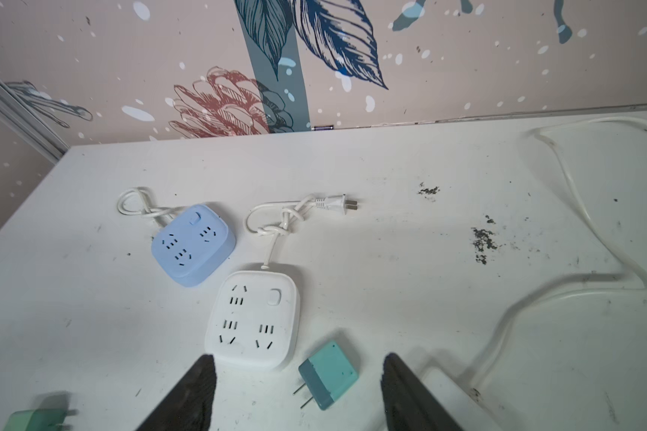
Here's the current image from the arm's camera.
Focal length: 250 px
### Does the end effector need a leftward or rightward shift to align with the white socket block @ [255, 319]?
left

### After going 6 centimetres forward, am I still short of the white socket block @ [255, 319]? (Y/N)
Y

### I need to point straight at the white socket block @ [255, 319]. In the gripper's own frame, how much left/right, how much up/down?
4.5 centimetres to the left; 12.7 centimetres down

